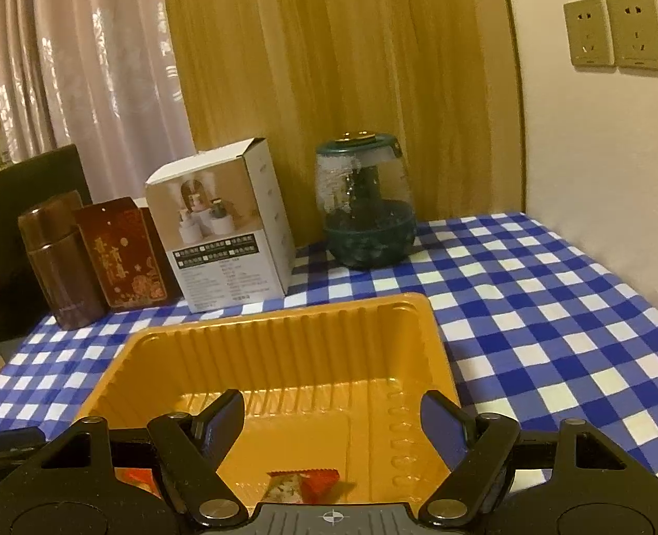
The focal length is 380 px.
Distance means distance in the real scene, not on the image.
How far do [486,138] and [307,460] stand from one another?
20.48 inches

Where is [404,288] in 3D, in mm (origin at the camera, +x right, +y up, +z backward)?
(87, -23, -442)

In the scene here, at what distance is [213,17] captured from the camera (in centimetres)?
44.8

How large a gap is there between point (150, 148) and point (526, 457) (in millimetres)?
1521

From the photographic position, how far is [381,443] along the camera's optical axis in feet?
0.839

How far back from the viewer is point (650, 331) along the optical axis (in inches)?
11.05

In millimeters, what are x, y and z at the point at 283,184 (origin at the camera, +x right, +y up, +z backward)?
(-66, 122, -558)

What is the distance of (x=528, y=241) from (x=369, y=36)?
1.193 ft

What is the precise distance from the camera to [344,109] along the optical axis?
0.521 metres

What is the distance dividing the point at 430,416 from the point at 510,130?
0.567 metres

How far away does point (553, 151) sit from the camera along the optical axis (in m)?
0.480

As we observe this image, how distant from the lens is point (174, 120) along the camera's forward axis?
128.6 centimetres

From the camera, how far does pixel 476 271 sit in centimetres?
44.8

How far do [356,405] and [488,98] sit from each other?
19.23 inches

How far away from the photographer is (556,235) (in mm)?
495

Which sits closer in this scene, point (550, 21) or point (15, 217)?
point (550, 21)

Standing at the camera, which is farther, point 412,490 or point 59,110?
point 59,110

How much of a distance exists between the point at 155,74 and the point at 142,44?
13.9cm

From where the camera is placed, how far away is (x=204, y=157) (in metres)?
0.437

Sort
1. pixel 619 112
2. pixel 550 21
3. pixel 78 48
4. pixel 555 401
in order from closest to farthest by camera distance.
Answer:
pixel 555 401
pixel 619 112
pixel 550 21
pixel 78 48

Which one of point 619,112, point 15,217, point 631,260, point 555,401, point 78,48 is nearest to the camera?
point 555,401

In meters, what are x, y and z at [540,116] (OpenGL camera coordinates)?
(0.312, 0.233, -0.487)

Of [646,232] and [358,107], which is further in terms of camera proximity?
[358,107]
